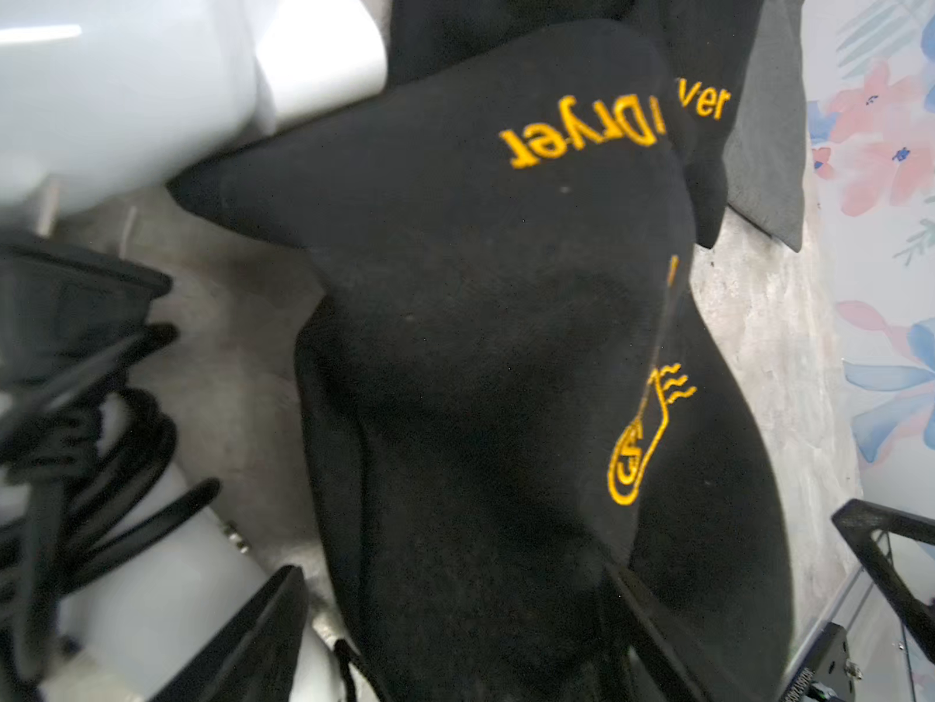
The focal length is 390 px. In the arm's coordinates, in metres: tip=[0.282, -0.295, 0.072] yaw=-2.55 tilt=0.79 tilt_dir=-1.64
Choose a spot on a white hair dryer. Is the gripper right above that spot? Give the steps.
White hair dryer: pixel (52, 109)
Spot straight below the gripper: (445, 573)
Offset right in the image: about -0.077 m
Offset up in the image: about 0.084 m
Image right, in the arm's axes = (cos(yaw), sin(yaw)) = (cos(-2.55), sin(-2.55)) = (-0.830, -0.558)
Image up, in the arm's axes = (-sin(yaw), cos(yaw)) = (0.558, -0.830)
Move = offset right * image right + offset up * image up = -0.077 * (-0.830, -0.558) + 0.084 * (0.558, -0.830) = (0.111, -0.027) m
Target = tip + move = (0.282, -0.295) + (0.111, -0.027) = (0.393, -0.322) m
Distance to move = sqrt(0.111^2 + (-0.027)^2) = 0.114 m
Lined up (within 0.02 m)? 0.114 >= 0.02, so no
